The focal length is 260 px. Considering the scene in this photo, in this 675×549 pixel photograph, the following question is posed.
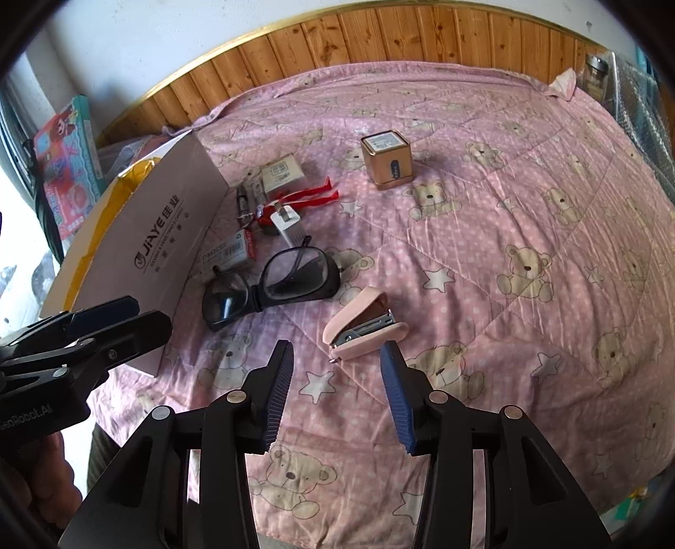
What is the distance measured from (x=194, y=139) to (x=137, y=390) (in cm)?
33.2

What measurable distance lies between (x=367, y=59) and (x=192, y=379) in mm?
729

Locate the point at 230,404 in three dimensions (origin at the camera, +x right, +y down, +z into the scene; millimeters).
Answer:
(-33, 40, 72)

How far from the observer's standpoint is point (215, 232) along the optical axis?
12.84 inches

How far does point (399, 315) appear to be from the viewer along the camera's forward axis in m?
0.201

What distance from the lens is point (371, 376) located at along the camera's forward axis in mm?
181

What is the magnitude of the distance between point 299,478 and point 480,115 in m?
0.546

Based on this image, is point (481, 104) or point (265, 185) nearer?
point (265, 185)

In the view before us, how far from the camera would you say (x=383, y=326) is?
18.3 cm

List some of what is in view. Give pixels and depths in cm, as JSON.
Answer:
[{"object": "box wall", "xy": [169, 237], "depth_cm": 27.1}]

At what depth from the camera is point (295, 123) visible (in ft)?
1.402

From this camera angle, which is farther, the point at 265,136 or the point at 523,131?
the point at 265,136

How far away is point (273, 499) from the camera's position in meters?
0.141

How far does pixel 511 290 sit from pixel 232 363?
252mm

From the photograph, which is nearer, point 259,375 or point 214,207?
point 259,375

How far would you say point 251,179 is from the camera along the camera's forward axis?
37.3 cm

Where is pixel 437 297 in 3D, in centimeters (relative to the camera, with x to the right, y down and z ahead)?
(8.4, 1.5, 19.9)

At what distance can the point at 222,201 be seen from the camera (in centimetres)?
36.5
